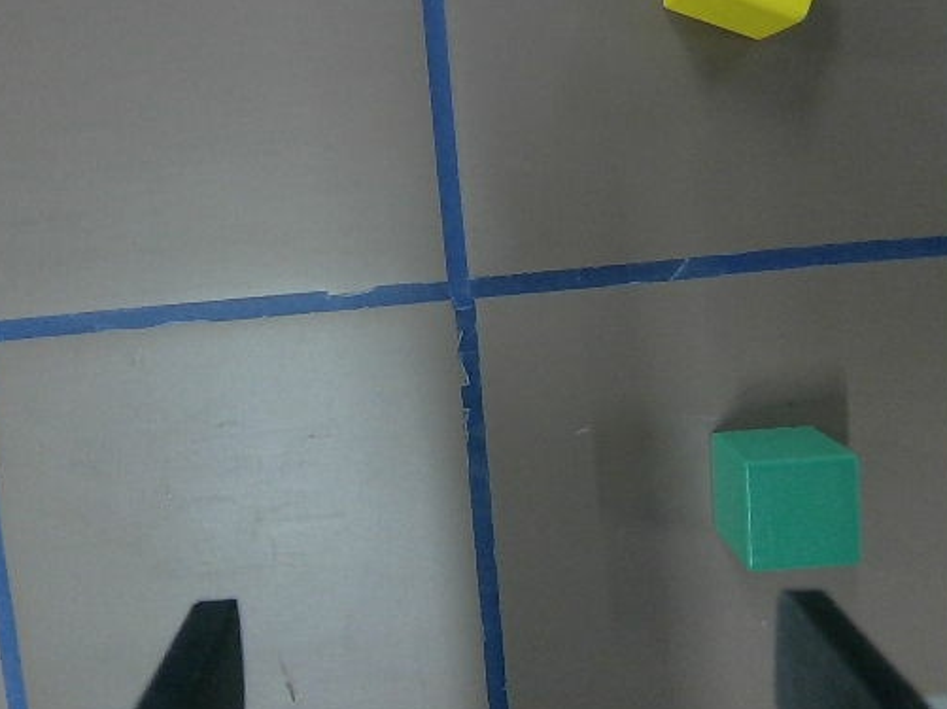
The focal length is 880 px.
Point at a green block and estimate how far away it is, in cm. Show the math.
Position in the image: (783, 484)
Edges: (713, 499), (859, 499)
Span in the image = 859 - 713 = 146 px
True span: about 6.3 cm
Depth = focal length * true span / span in the image = 880 * 6.3 / 146 = 38.0 cm
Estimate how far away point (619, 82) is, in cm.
40.0
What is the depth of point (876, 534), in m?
0.425
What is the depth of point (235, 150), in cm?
40.4
